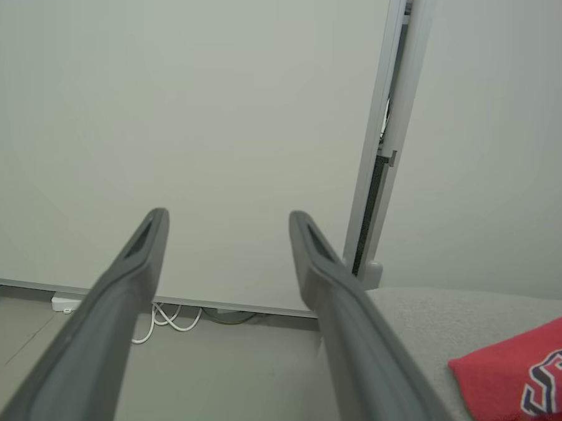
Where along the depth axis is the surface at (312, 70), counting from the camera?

Around 59.7 cm.

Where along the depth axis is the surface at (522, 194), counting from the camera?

Around 71.2 cm.

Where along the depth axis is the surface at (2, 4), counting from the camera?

Around 50.3 cm.

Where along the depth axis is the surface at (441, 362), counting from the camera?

Around 34.2 cm.

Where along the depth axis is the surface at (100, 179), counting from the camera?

Around 65.3 cm.

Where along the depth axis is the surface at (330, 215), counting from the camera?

Around 71.8 cm.

